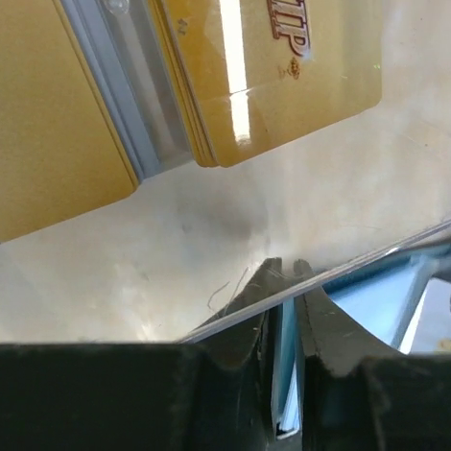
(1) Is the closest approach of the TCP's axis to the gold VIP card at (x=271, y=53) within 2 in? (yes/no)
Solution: No.
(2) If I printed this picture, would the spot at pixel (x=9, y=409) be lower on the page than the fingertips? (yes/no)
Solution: Yes.
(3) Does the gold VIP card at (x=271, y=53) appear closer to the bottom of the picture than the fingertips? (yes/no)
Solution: No.
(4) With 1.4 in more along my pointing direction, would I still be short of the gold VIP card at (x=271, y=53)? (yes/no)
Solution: No.
